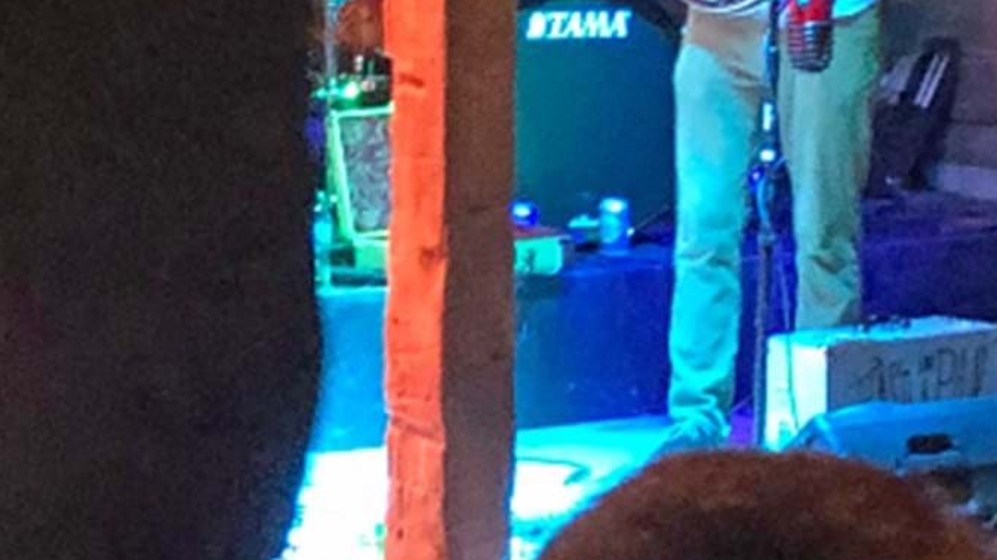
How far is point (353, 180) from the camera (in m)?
7.582
